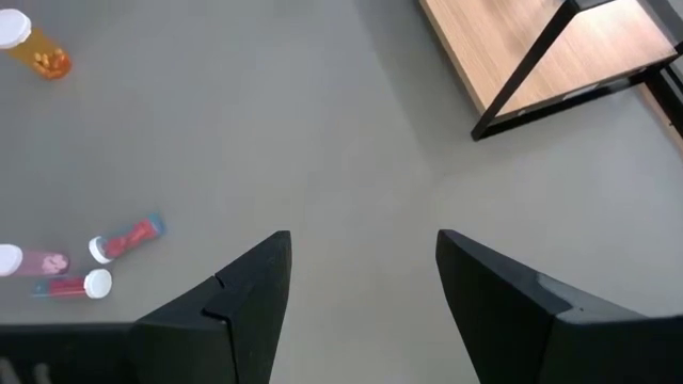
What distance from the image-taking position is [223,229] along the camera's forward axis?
0.349 meters

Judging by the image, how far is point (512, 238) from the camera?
1.088ft

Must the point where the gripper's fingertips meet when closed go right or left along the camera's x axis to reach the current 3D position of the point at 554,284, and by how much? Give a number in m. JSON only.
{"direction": "right", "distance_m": 0.033}

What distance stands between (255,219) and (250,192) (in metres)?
0.029

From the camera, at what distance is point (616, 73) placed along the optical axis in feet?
1.072

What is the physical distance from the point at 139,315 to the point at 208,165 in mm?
160

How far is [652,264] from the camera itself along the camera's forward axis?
31.8 cm

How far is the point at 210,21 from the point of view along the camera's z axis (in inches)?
16.69

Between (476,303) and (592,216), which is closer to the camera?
(476,303)

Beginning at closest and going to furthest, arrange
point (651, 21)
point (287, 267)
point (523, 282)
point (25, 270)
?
point (523, 282) → point (287, 267) → point (25, 270) → point (651, 21)

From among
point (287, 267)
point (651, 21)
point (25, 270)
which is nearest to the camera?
point (287, 267)

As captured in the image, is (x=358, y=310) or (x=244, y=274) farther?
(x=358, y=310)

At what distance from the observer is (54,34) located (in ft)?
1.415

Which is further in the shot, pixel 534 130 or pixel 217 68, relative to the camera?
pixel 217 68

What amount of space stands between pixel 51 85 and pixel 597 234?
2.025 ft

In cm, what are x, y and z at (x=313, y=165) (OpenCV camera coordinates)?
(-2.7, -2.5, 36.3)

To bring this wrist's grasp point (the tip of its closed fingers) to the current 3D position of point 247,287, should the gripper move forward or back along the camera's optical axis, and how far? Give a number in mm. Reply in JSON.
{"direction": "back", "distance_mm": 38}

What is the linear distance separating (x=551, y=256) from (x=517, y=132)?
0.422 feet

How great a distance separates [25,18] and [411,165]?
1.413ft

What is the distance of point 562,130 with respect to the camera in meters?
0.360

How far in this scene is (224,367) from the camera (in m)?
0.060

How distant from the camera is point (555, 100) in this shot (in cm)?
33.6

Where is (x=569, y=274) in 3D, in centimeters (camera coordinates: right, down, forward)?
(21.4, 7.8, 32.0)

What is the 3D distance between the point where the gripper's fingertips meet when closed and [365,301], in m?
0.230

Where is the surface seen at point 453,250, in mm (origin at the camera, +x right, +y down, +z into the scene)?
(31, 16, 93)

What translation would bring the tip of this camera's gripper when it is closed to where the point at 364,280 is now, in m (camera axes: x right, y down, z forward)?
(0.013, 0.066, 0.219)

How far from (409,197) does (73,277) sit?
340 mm
